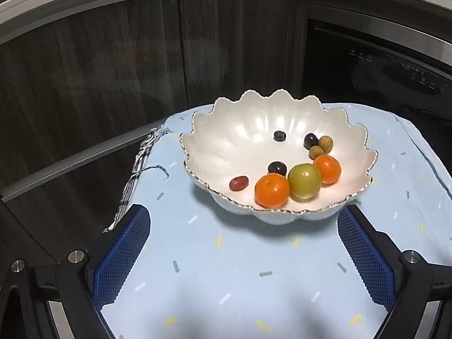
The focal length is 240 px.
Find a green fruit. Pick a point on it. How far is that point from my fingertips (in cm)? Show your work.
Where the fingertips would meet: pixel (242, 202), depth ~ 13.1 cm
Green fruit: pixel (304, 177), depth ~ 30.1 cm
Forward = object depth - fingertip depth = 30.1 - 13.1 = 17.0 cm
Right of the fingertips ~ 7.9 cm
Down from the fingertips ~ 1.5 cm
Total distance = sqrt(forward**2 + right**2 + down**2) = sqrt(17.0**2 + 7.9**2 + 1.5**2) = 18.8 cm
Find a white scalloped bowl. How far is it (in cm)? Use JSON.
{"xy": [230, 142], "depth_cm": 41.4}
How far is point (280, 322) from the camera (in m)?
0.190
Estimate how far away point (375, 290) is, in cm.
6.8
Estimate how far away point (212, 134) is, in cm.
39.8
